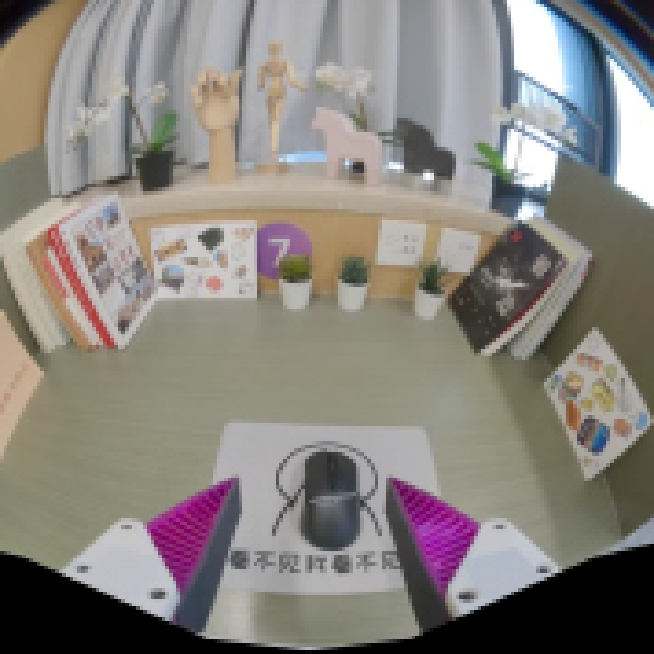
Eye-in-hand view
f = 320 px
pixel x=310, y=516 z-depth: 26.1 cm
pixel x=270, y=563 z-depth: 24.2 cm
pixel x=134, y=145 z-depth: 63.0 cm
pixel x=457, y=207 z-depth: 53.3 cm
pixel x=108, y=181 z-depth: 66.7 cm
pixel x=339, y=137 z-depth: 52.6 cm
